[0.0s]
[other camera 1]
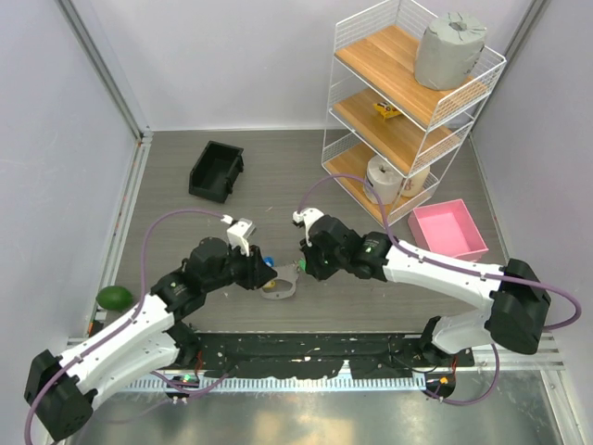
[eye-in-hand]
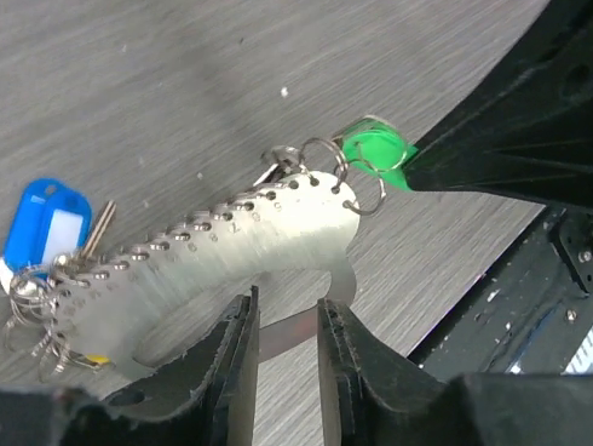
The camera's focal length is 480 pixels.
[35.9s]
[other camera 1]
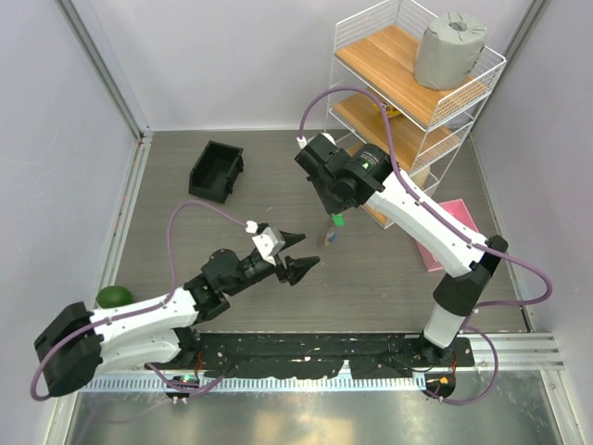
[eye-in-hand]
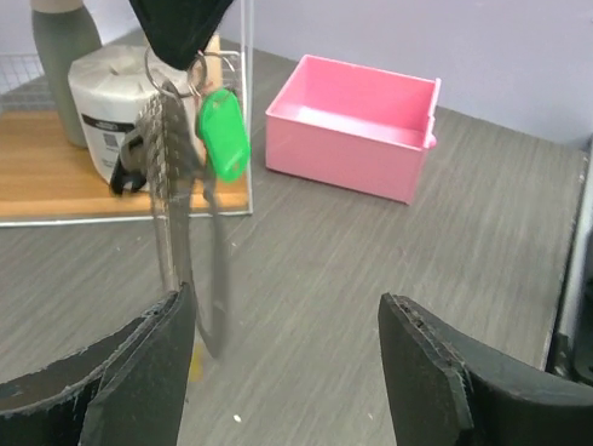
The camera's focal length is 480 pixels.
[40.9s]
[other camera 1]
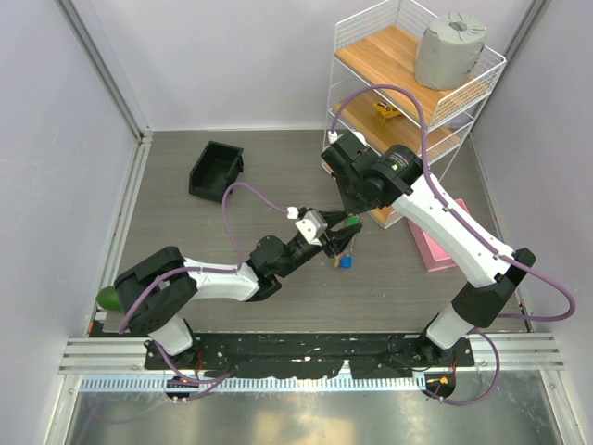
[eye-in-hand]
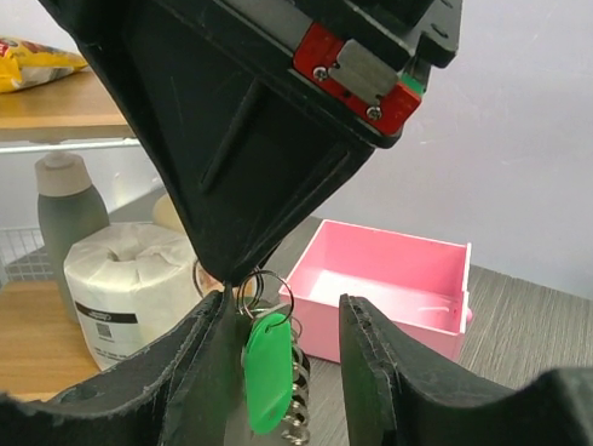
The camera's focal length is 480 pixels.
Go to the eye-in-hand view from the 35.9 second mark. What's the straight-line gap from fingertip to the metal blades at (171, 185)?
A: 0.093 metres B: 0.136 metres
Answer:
A: 0.093 metres
